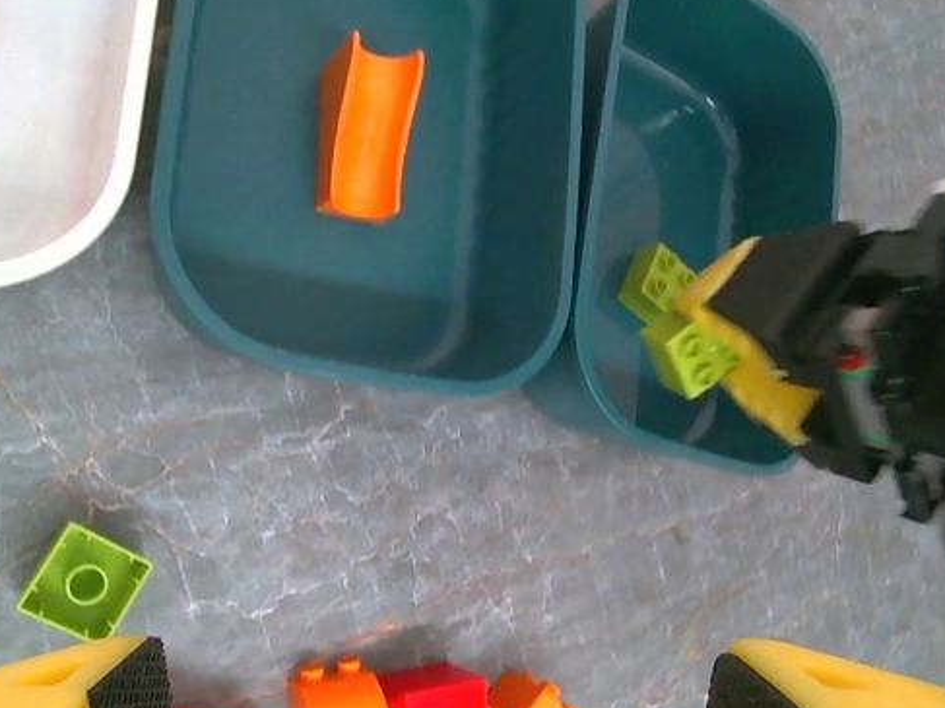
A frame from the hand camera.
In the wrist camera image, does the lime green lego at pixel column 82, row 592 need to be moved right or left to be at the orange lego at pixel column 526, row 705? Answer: right
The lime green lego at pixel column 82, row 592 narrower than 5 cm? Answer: yes
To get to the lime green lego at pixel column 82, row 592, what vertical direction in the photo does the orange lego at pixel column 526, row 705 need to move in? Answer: up
